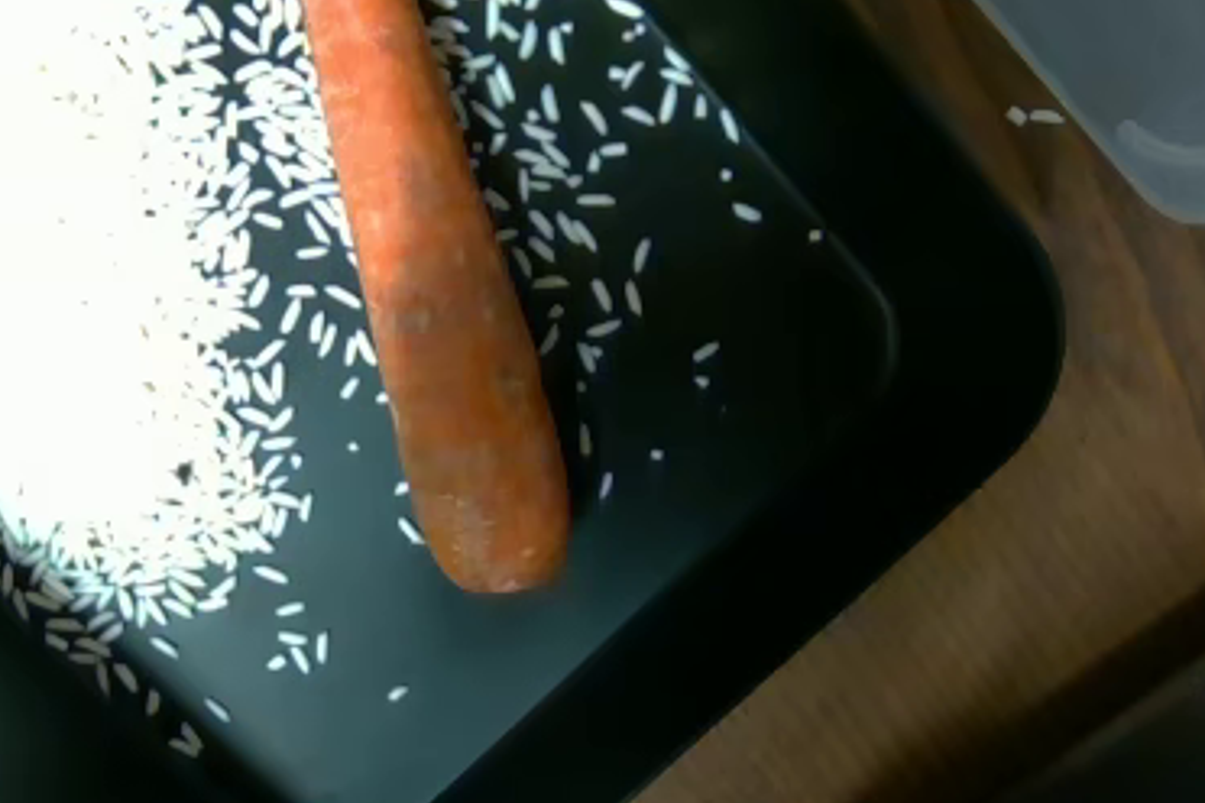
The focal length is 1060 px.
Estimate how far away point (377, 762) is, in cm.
21.8
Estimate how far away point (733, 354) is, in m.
0.204
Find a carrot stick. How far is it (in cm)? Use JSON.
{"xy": [481, 458], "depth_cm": 18.2}
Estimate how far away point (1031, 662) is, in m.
0.224
